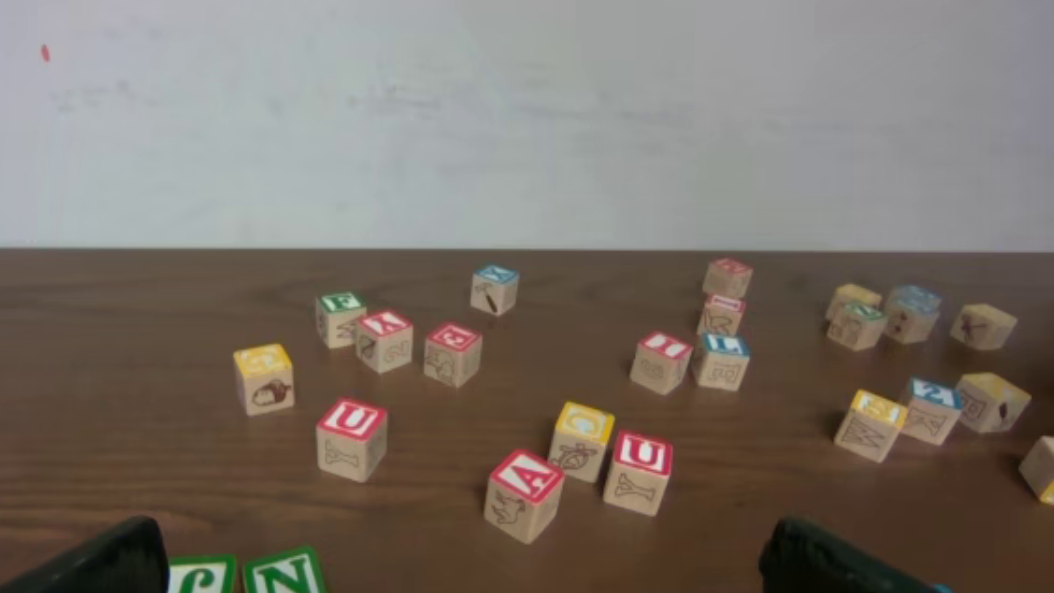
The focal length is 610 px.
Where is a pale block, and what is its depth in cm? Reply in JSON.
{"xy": [262, 363], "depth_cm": 37.1}
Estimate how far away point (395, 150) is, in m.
0.571
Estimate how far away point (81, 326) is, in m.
0.447
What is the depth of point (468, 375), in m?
0.427
